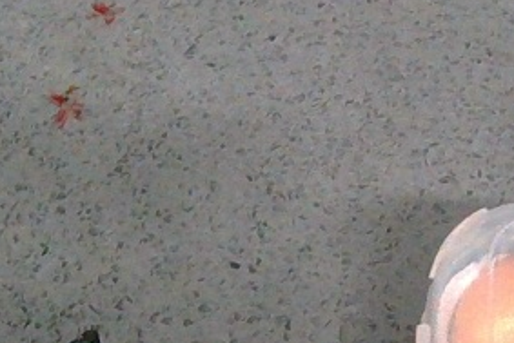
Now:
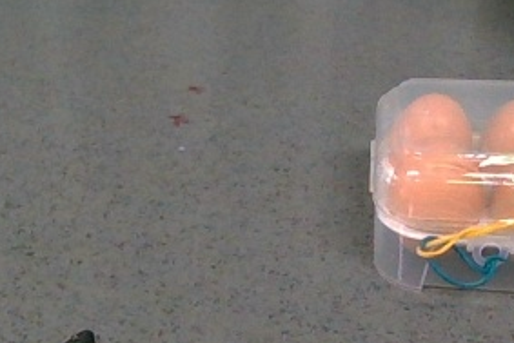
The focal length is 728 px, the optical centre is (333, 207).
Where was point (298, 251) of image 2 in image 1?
out of view
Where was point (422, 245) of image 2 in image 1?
out of view
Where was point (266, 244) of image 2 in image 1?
out of view
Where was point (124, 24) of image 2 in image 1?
out of view
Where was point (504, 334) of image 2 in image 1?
out of view
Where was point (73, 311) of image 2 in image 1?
out of view
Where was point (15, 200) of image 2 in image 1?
out of view
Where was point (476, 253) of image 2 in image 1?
out of view
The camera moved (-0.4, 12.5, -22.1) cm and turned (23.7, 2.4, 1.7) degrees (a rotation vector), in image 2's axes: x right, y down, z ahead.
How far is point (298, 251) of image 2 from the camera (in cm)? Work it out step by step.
Same point in image 1: out of view, so can't triangulate
Estimated depth ≈ 34.6 cm
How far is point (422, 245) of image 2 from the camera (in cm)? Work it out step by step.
Same point in image 1: out of view, so can't triangulate
Estimated depth ≈ 30.7 cm
